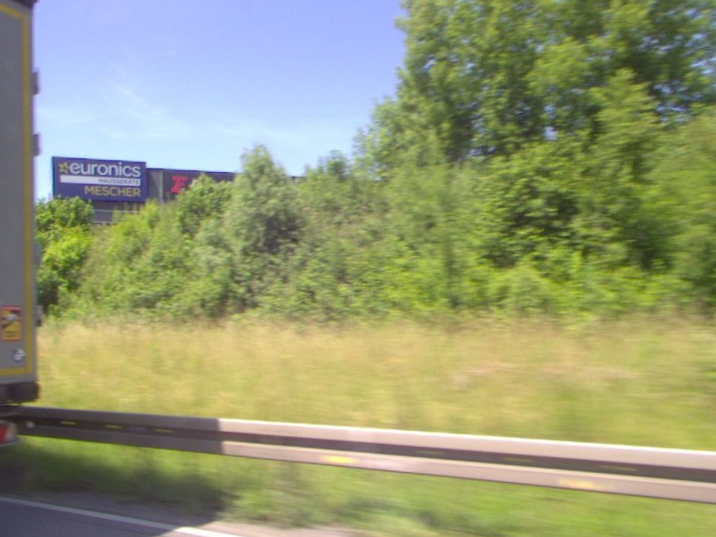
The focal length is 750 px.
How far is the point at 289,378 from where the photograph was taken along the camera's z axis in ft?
33.2

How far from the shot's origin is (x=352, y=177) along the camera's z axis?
28.6 meters

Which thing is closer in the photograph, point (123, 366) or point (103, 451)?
point (103, 451)

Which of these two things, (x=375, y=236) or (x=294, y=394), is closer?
(x=294, y=394)

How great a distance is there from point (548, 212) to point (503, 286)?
2.54m

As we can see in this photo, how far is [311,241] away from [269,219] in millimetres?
1872

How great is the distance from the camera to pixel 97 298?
31583 millimetres

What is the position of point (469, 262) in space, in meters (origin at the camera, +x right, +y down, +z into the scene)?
(3.16, -0.14, 21.73)

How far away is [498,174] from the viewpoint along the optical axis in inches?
885

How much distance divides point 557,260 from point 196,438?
605 inches

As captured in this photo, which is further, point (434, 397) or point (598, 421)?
point (434, 397)

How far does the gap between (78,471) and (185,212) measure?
26.1m

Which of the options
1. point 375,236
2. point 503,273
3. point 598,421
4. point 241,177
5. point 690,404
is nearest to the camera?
point 598,421

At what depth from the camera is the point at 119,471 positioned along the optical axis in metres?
7.29

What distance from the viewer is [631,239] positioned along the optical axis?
19.7m

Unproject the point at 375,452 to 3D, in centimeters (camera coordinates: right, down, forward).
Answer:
(13, 136, 568)

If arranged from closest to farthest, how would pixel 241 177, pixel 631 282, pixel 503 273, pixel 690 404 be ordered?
1. pixel 690 404
2. pixel 631 282
3. pixel 503 273
4. pixel 241 177

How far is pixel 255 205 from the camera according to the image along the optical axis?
2673 cm

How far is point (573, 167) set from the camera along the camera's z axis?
839 inches

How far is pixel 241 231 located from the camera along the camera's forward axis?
2719cm

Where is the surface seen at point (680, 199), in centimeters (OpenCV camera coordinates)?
(750, -152, 1811)

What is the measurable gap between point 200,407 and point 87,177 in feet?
168

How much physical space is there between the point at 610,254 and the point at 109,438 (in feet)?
46.7
